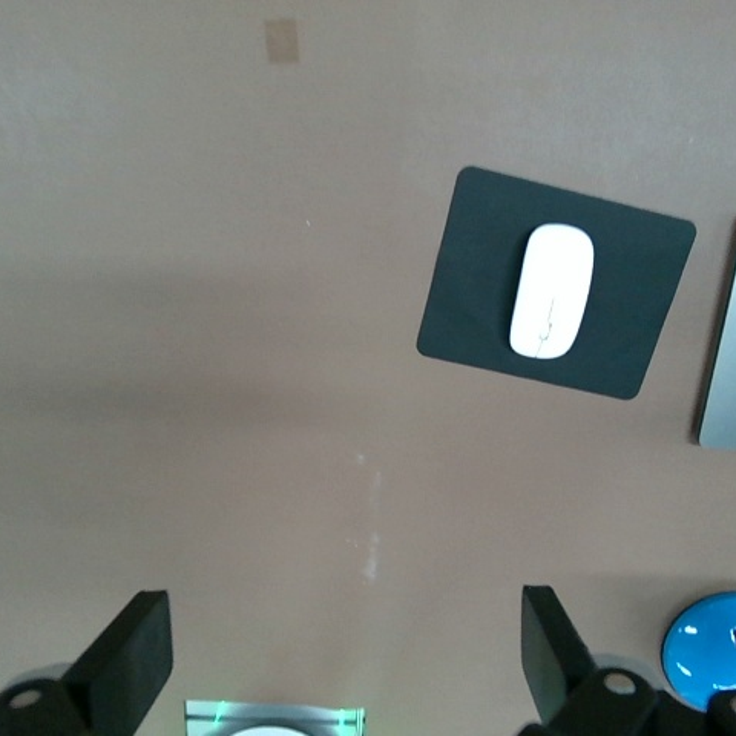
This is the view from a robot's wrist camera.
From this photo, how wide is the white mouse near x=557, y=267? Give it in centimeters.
My estimate is 5.9 cm.
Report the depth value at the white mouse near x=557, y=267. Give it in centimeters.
48.4 cm or so.
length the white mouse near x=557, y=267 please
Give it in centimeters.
I'd put the white mouse near x=557, y=267 at 11.2 cm.
